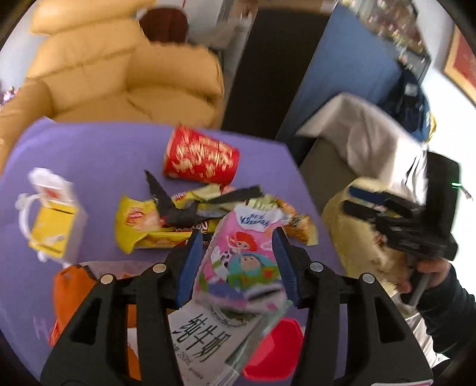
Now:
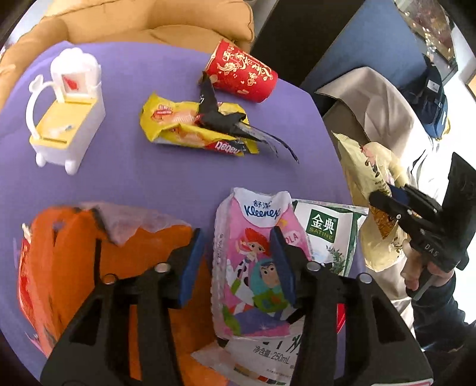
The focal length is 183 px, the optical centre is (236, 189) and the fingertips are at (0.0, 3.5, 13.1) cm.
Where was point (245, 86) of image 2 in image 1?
[205, 178]
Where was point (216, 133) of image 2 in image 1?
[182, 233]
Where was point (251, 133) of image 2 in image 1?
[211, 214]
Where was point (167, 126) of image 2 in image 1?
[139, 236]
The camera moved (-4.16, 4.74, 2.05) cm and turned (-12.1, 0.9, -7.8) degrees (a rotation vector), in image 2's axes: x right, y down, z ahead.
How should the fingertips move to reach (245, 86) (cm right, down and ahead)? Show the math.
Match in image 1: (205, 178)
Lens distortion: too large to triangulate
Estimated depth ≈ 18.5 cm
Right of the camera ≈ 1.1 cm
Down from the camera ≈ -11.8 cm
From the fingertips = (right, down, depth) - fingertips = (1.1, -11.8, 18.5) - (0.0, 3.5, 13.1) = (1.1, -15.3, 5.4) cm
Would closing now pinch that exact spot? no
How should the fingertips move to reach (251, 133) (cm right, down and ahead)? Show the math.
Match in image 1: (211, 214)
Lens distortion: small
With the camera's turn undone = (211, 214) rotated by (12.1, -0.9, 7.8) degrees = (208, 171)
Disparity in x = 208 - 251 = -43 px
Pixels from centre = 208 - 236 = -28 px
Depth = (focal length × move right - pixels from centre × move ahead) / disparity = (183 × (-4.16) - (-28) × 2.05) / (-43) = (-761.28 - (-57.4)) / (-43) = -703.88 / (-43) = 16.4 cm
Right of the camera ≈ 1.4 cm
Down from the camera ≈ -5.3 cm
From the fingertips = (right, down, depth) - fingertips = (1.4, -5.3, 16.4) - (0.0, 3.5, 13.1) = (1.4, -8.8, 3.3) cm
Would closing now pinch that exact spot? no
